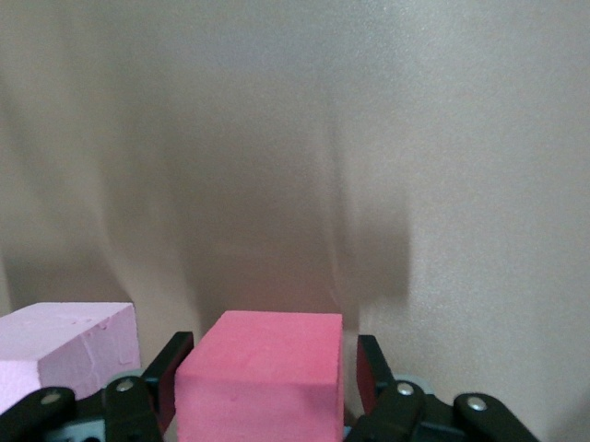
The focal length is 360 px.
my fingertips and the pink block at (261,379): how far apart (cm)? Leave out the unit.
4
